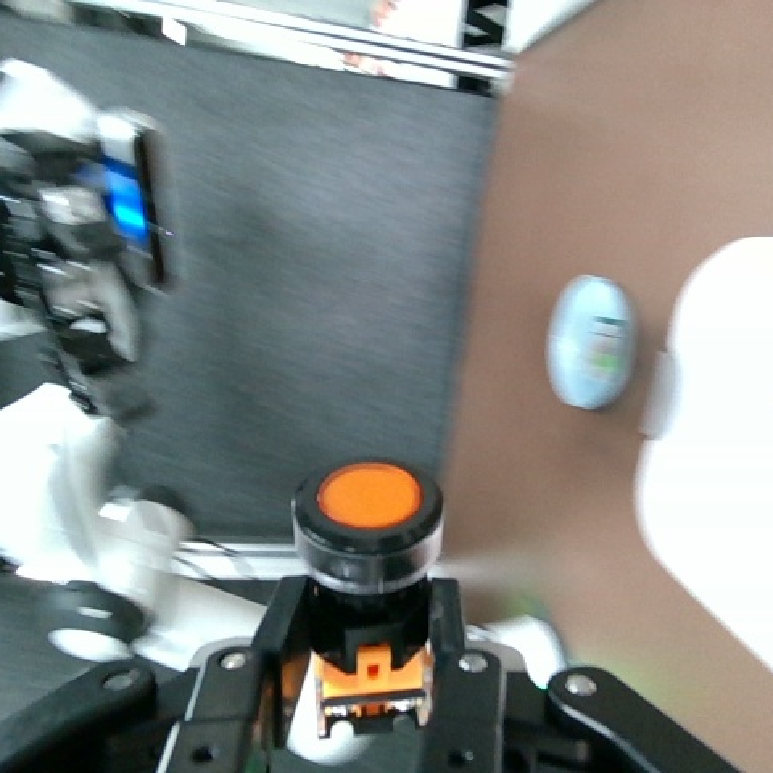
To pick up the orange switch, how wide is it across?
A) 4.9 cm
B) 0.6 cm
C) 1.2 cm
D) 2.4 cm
D
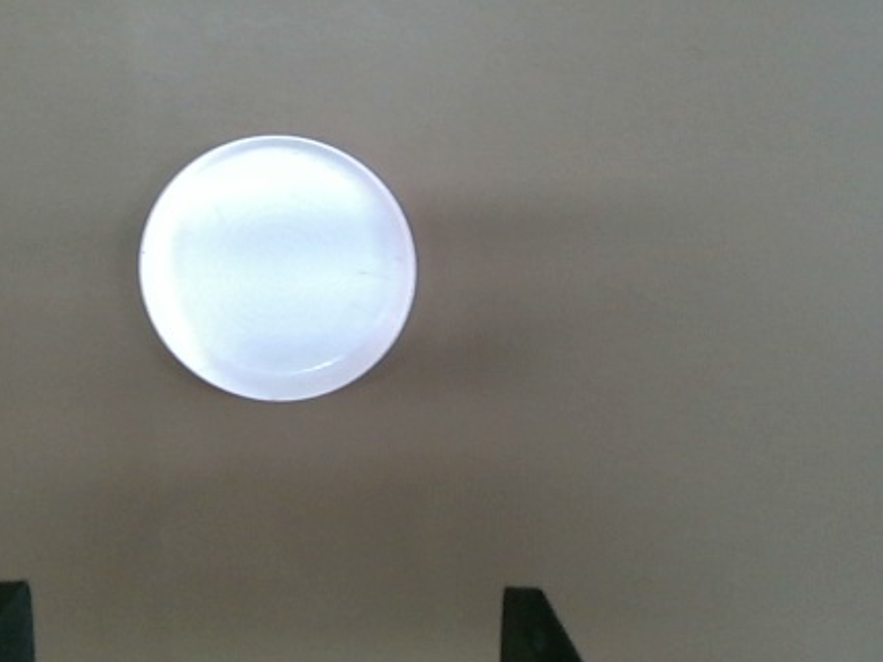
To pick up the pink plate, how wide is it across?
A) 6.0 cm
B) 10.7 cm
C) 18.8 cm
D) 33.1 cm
C
